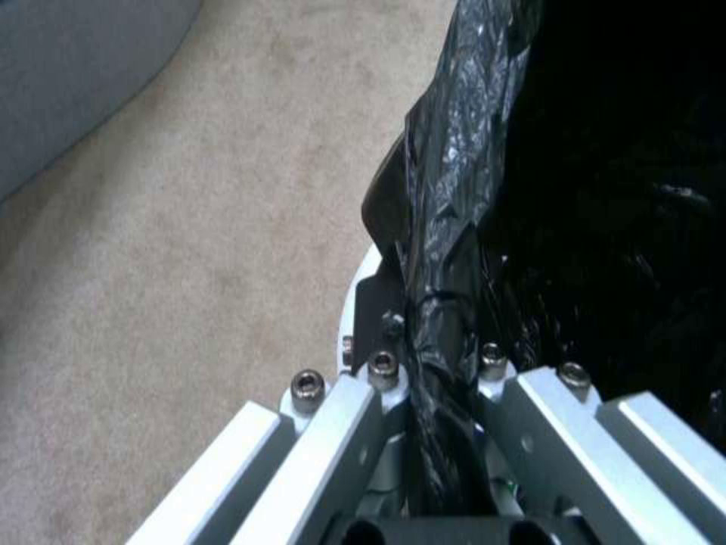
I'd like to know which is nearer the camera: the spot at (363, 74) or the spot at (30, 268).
The spot at (30, 268)
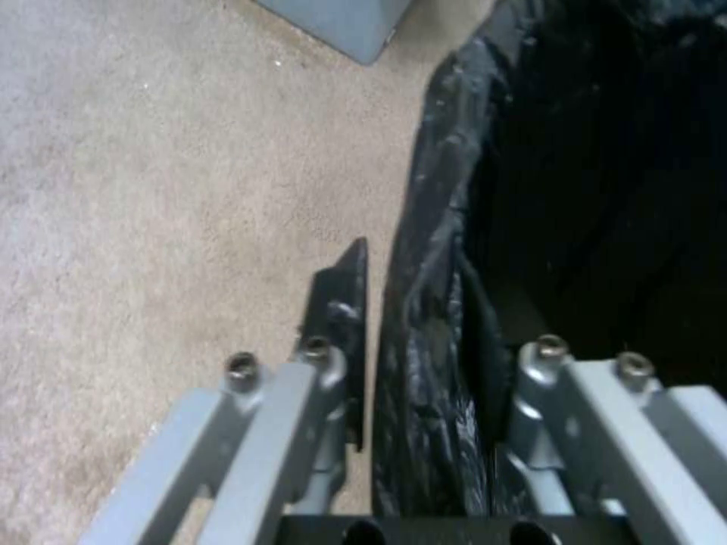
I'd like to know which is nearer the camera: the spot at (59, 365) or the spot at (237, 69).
The spot at (59, 365)
